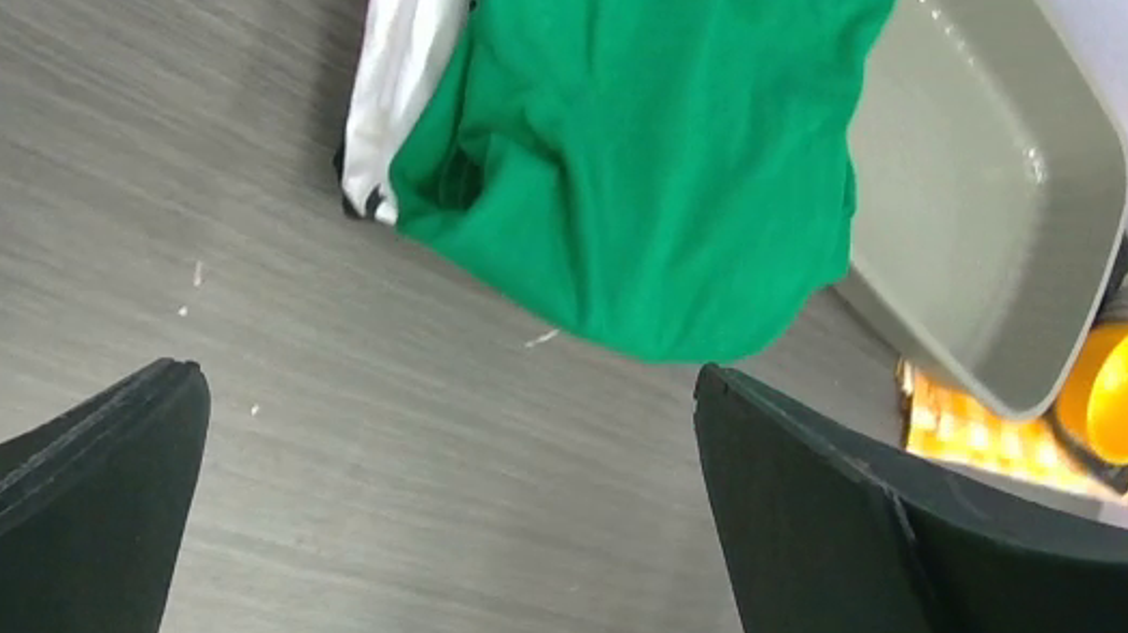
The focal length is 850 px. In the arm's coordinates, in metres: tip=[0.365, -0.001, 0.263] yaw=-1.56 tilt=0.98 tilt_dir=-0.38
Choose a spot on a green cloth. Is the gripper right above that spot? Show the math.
Green cloth: pixel (627, 151)
Where the gripper would land: (170, 312)
Error right in the picture: about 0.153 m
Error up in the picture: about 0.065 m
Picture right, in the arm's axes = (cos(yaw), sin(yaw)) = (cos(-1.56), sin(-1.56)) = (0.011, -1.000)
Picture up, in the arm's axes = (-sin(yaw), cos(yaw)) = (1.000, 0.011)
Move = error right * picture right + error up * picture up = 0.153 * (0.011, -1.000) + 0.065 * (1.000, 0.011) = (0.067, -0.152) m
Goal = tip + move = (0.365, -0.001) + (0.067, -0.152) = (0.432, -0.153) m
Length of the move = sqrt(0.067^2 + (-0.152)^2) = 0.166 m
Lined up (within 0.02 m)? 0.166 >= 0.02, so no
